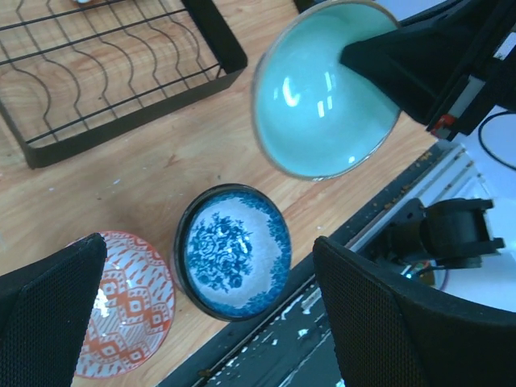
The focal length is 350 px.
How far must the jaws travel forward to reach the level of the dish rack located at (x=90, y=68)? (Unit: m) Around 0.312 metres forward.
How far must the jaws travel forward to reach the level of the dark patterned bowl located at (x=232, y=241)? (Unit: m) Around 0.125 metres forward.
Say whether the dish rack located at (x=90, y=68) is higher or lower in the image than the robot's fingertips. In the image, the dish rack located at (x=90, y=68) appears higher than the robot's fingertips.
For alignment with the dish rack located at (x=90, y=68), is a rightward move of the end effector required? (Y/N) N.
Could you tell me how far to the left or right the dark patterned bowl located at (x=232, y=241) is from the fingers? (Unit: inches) 0.9 inches right, more or less.
